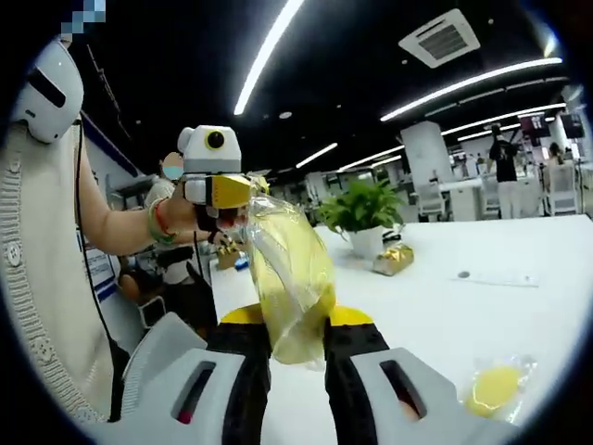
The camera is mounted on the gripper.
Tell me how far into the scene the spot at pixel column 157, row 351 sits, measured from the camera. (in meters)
0.20 m.

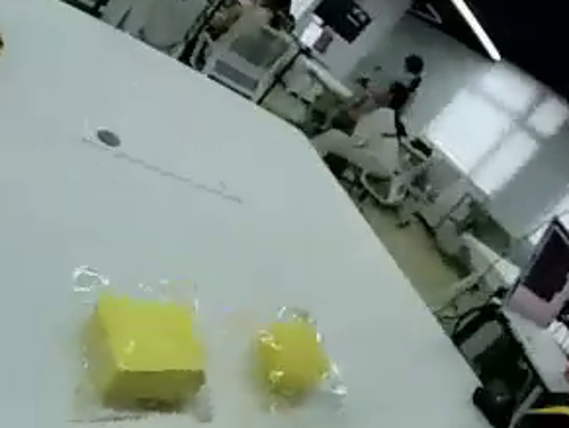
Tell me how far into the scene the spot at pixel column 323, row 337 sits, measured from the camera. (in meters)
0.53 m.

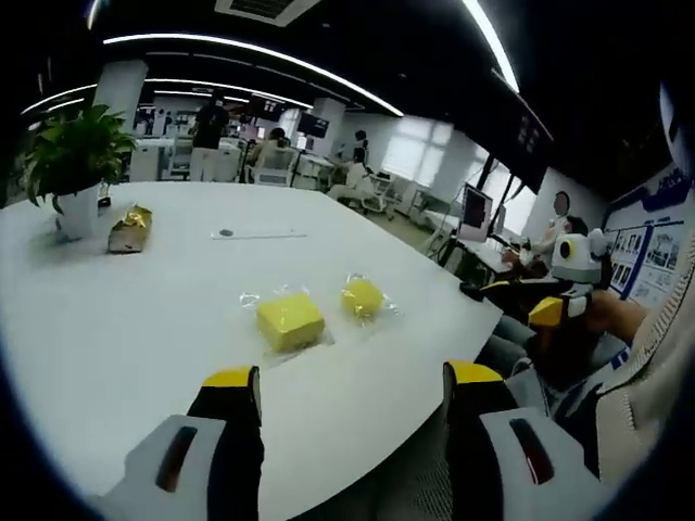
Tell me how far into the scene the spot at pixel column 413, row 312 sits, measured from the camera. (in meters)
0.51 m.

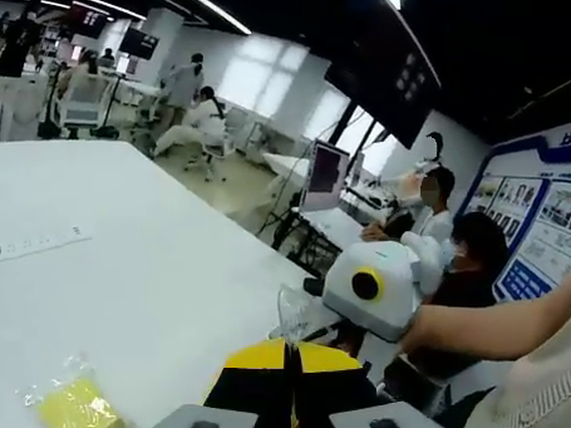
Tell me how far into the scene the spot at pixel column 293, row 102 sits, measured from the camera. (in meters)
4.88 m.

